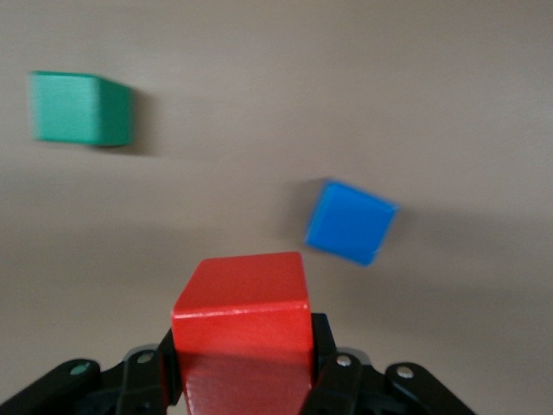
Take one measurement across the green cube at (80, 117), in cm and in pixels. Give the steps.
Real size ≈ 4.9 cm
Opposite edges: (79, 144), (84, 74)
Size in pixels = sqrt((84 - 79)^2 + (144 - 74)^2) = 70 px
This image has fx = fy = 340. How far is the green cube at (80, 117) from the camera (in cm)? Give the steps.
Depth = focal length * real size / size in pixels = 340 * 4.9 / 70 = 23.8 cm
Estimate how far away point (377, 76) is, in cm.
26.6
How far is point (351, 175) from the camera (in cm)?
28.1
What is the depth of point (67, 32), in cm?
27.8
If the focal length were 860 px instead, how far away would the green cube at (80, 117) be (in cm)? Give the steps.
Depth = focal length * real size / size in pixels = 860 * 4.9 / 70 = 60.2 cm
